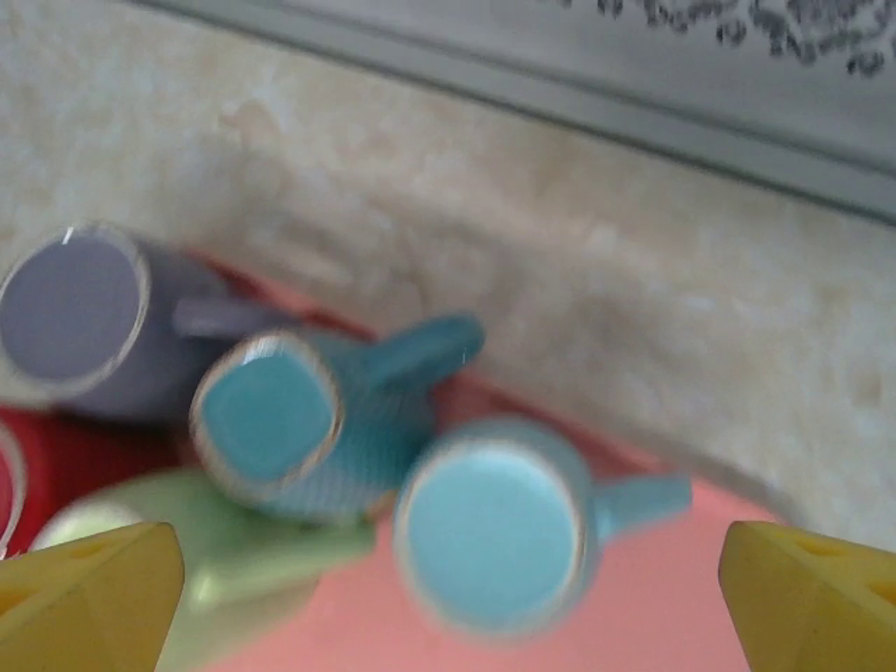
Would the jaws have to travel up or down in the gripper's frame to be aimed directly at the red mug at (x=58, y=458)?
Down
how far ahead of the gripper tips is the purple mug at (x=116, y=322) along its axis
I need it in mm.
133 millimetres
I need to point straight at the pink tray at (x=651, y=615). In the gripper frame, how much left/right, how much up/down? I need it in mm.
Right by 90 millimetres / down by 143 millimetres
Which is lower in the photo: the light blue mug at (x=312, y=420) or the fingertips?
The fingertips
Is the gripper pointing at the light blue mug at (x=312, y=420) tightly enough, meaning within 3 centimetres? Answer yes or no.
No
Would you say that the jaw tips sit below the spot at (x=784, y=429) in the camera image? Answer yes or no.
Yes
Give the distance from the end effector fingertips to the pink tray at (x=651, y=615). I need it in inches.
8 inches
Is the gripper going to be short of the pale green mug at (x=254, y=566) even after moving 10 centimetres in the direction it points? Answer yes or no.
No
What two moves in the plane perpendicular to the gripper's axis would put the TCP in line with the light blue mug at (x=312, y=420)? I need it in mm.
Left by 44 millimetres / down by 29 millimetres
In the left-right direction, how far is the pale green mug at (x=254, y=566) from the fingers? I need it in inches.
Left by 3 inches
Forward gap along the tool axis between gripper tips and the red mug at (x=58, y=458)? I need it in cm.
11 centimetres
